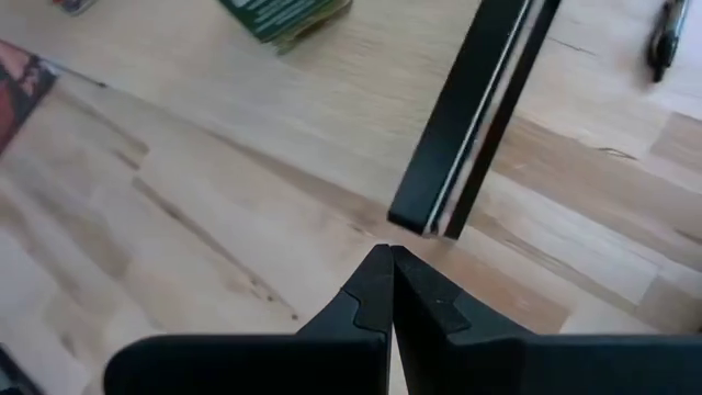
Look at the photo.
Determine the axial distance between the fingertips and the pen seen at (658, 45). 16.1 cm
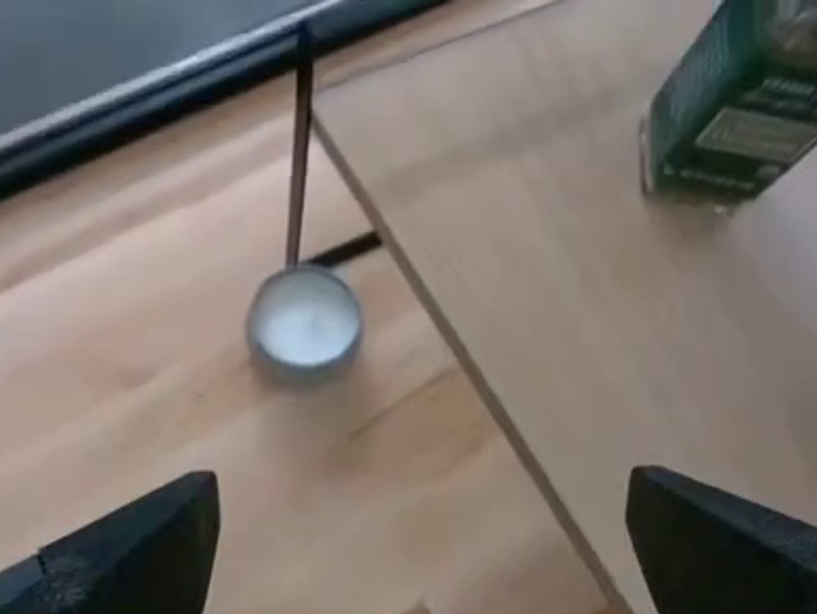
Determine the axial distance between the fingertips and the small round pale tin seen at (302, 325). 24.8 cm
